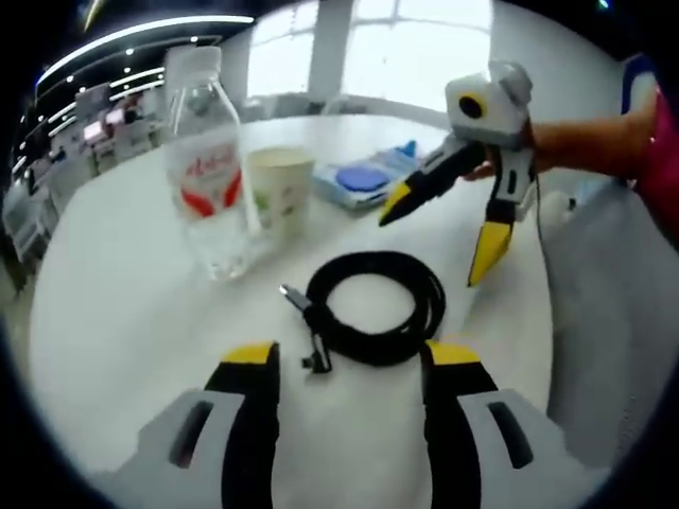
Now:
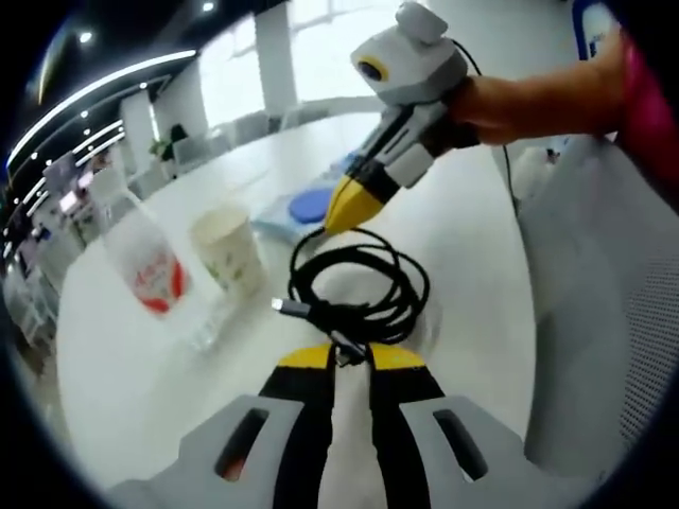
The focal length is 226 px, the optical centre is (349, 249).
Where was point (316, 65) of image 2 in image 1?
[368, 63]
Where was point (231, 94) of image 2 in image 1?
[277, 70]
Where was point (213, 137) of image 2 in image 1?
[249, 106]
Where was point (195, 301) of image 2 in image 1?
[238, 222]
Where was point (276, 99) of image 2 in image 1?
[320, 85]
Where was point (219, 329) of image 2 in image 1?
[249, 263]
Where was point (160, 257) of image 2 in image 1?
[228, 153]
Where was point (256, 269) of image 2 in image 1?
[303, 215]
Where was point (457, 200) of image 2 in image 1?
hidden
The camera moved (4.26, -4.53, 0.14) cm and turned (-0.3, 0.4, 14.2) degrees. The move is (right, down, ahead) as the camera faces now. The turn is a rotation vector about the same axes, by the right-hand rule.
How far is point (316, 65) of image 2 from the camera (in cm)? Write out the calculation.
Match in image 1: (368, 63)
Lens distortion: too large to triangulate
Estimated depth: about 207.9 cm
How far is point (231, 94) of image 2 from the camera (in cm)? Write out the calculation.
Match in image 1: (277, 70)
Lens distortion: too large to triangulate
Estimated depth: about 272.0 cm
